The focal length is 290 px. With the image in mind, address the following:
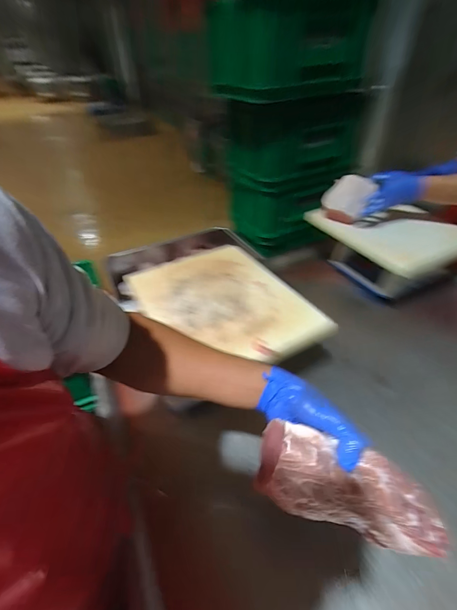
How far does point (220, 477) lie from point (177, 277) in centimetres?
43.0

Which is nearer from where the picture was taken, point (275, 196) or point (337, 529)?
point (337, 529)

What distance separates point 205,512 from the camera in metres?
0.503

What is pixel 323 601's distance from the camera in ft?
1.364

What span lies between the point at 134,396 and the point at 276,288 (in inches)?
15.46

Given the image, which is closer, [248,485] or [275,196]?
[248,485]

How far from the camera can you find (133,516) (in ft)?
1.616

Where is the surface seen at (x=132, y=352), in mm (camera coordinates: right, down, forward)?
(-119, 59, 358)

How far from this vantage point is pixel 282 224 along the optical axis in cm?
141.7

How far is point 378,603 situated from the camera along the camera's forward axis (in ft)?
1.321

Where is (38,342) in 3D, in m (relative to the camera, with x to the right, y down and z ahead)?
(-0.123, 0.024, 0.188)

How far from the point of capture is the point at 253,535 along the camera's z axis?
0.482 metres

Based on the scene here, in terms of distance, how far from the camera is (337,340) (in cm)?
75.4

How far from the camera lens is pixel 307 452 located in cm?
26.8

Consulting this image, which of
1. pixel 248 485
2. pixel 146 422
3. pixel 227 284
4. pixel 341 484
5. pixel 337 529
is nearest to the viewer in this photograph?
pixel 341 484

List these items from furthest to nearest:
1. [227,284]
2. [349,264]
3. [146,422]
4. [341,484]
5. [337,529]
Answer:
1. [349,264]
2. [227,284]
3. [146,422]
4. [337,529]
5. [341,484]

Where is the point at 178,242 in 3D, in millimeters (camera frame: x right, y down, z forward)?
(-276, -342, 1595)

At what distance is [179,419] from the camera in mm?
599

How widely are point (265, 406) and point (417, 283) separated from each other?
75.8 cm

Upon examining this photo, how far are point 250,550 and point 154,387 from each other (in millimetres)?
339

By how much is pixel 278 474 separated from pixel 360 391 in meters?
0.450

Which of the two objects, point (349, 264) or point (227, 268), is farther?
point (349, 264)

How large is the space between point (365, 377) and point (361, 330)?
0.150m
